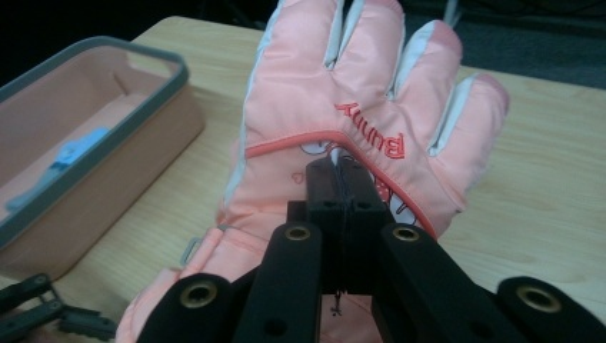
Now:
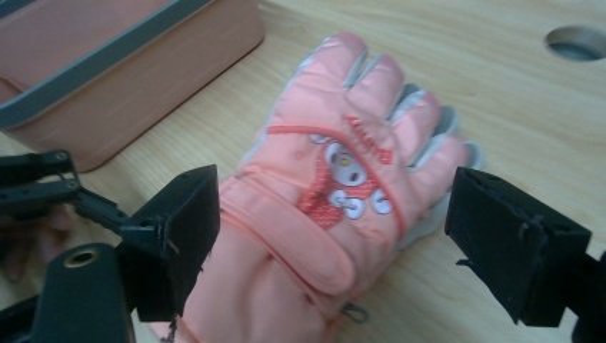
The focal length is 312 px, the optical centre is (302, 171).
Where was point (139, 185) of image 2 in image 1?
[112, 283]
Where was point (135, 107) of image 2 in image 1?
[98, 211]
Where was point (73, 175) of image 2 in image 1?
[52, 293]
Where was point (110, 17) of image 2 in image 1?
[49, 122]
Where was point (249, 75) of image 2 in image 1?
[198, 160]
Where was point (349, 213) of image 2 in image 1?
hidden
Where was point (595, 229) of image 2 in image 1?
[476, 243]
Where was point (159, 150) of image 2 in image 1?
[126, 245]
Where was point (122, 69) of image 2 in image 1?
[85, 182]
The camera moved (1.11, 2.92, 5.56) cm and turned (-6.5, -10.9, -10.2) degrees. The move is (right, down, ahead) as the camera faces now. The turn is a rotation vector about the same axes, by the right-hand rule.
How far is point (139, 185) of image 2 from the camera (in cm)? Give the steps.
Same point in image 1: (112, 283)
Lens distortion: small
Without the rotation = (112, 283) rotated by (6.5, 10.9, 10.2) degrees = (178, 210)
Disparity in x = 178 - 139 = 39 px
Pixels from centre = 178 - 302 = -124 px
Depth = (focal length * move right - pixels from centre * move ahead) / disparity = (312 * 1.11 - (-124) * 5.56) / 39 = (346.32 - (-689.44)) / 39 = 1035.76 / 39 = 26.6 cm
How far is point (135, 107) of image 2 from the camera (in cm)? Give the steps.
Same point in image 1: (98, 211)
Lens distortion: small
Without the rotation = (98, 211) rotated by (6.5, 10.9, 10.2) degrees = (174, 145)
Disparity in x = 174 - 135 = 39 px
Pixels from centre = 174 - 302 = -128 px
Depth = (focal length * move right - pixels from centre * move ahead) / disparity = (312 * 1.11 - (-128) * 5.56) / 39 = (346.32 - (-711.68)) / 39 = 1058 / 39 = 27.1 cm
